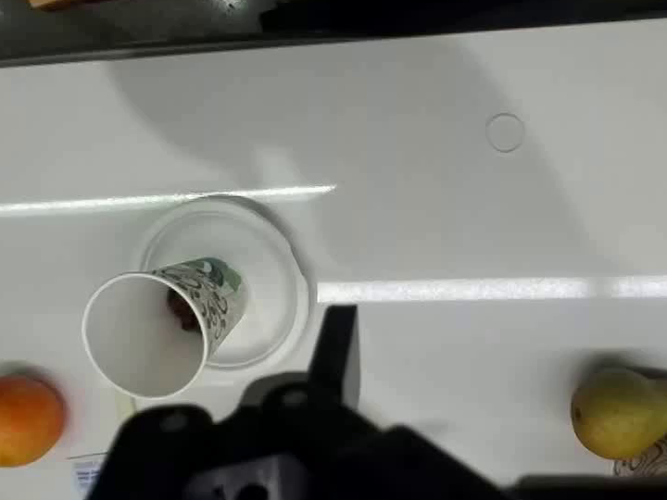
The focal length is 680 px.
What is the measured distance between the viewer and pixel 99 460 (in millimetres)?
644

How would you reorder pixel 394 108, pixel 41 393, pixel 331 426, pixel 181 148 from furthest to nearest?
pixel 41 393
pixel 181 148
pixel 394 108
pixel 331 426

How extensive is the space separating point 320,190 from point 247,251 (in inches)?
3.10

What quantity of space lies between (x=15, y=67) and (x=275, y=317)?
291 mm

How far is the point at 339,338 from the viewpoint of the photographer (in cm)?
14.0

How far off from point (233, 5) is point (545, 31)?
97.1 centimetres

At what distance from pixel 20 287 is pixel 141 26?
0.896m

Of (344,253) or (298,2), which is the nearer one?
(344,253)

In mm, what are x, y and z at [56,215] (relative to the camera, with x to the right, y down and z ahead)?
(-229, -29, 603)

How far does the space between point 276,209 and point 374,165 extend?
8.8cm

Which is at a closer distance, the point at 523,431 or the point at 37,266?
the point at 523,431

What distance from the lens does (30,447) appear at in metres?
0.596

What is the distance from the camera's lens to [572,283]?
1.660 feet

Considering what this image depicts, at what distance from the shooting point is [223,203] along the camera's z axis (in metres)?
0.550

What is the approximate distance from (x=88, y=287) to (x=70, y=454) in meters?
0.162

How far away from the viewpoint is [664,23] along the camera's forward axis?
1.471 feet

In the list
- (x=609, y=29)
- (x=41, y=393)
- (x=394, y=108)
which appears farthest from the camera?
(x=41, y=393)

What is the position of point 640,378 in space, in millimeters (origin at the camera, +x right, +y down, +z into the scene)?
(222, 93, 470)

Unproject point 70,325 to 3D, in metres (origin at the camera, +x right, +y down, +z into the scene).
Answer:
(-0.225, 0.066, 0.623)

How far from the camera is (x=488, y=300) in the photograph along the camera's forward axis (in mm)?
525

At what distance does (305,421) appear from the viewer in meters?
0.110

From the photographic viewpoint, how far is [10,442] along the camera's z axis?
588mm

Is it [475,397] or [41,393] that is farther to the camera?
[41,393]
